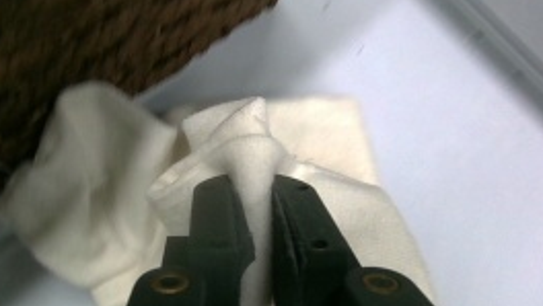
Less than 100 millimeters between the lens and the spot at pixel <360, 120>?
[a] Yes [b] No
[b] No
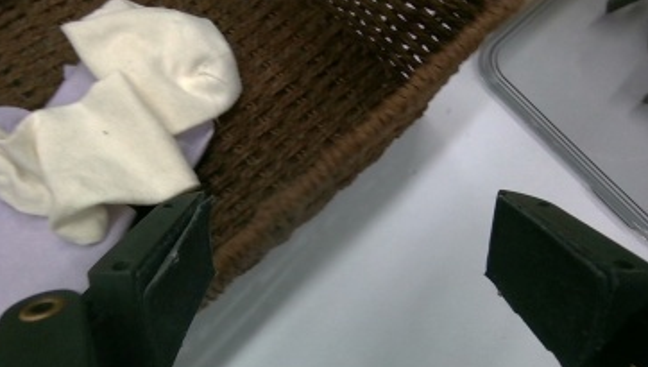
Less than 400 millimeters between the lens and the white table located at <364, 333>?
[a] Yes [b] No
[a] Yes
